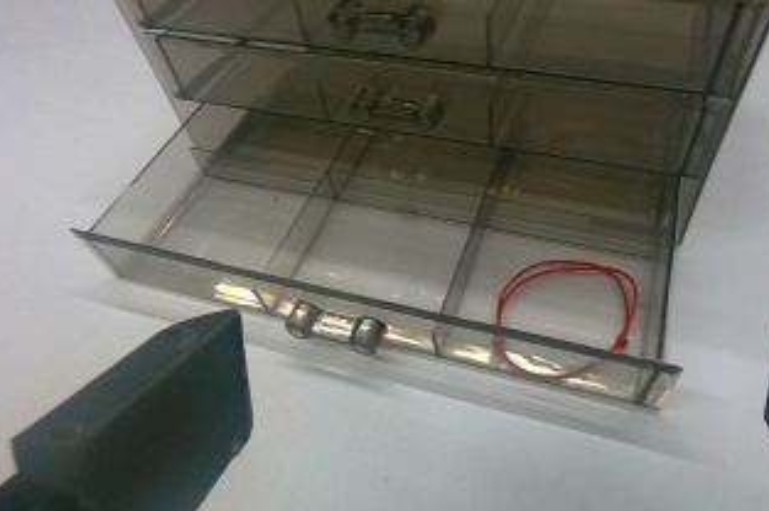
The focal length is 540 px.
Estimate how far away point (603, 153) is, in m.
0.20
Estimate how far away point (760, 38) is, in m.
0.15
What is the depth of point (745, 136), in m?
0.27
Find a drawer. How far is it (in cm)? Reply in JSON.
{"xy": [271, 175], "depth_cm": 26.3}
